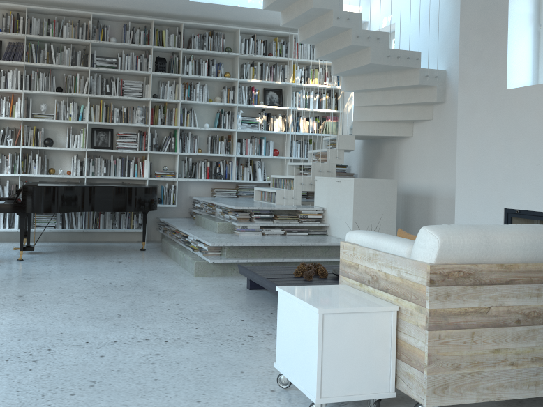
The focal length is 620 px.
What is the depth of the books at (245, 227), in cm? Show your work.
Opposite edges: (234, 227), (260, 227)
Physical size ≈ 28.0 cm
Size in pixels = 260 − 234 = 26 px
Depth = focal length × physical size ÷ size in pixels = 620 × 28.0 ÷ 26 = 667.7 cm
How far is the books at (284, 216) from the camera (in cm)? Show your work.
Opposite edges: (274, 216), (298, 216)
Physical size ≈ 27.7 cm
Size in pixels = 298 − 274 = 24 px
Depth = focal length × physical size ÷ size in pixels = 620 × 27.7 ÷ 24 = 715.6 cm
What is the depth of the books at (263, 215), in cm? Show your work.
Opposite edges: (251, 215), (274, 215)
Physical size ≈ 25.7 cm
Size in pixels = 274 − 251 = 23 px
Depth = focal length × physical size ÷ size in pixels = 620 × 25.7 ÷ 23 = 692.8 cm
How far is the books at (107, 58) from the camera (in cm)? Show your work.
Opposite edges: (95, 57), (117, 58)
Physical size ≈ 31.0 cm
Size in pixels = √((117 − 95)² + (58 − 57)²) = 22 px
Depth = focal length × physical size ÷ size in pixels = 620 × 31.0 ÷ 22 = 873.6 cm
